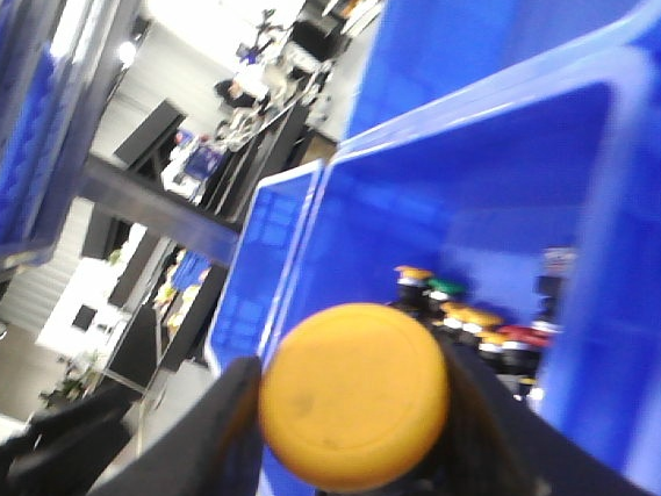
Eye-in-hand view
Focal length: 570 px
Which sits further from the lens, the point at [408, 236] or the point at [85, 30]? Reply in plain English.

The point at [85, 30].

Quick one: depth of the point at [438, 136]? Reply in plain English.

I'd estimate 38.7 centimetres.

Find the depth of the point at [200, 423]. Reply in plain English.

The point at [200, 423] sits about 8.7 centimetres away.

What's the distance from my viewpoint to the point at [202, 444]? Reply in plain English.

It's 8.2 centimetres away.

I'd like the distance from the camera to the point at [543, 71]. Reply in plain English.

Its depth is about 28.9 centimetres.

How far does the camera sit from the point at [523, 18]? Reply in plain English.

Close to 64.9 centimetres.

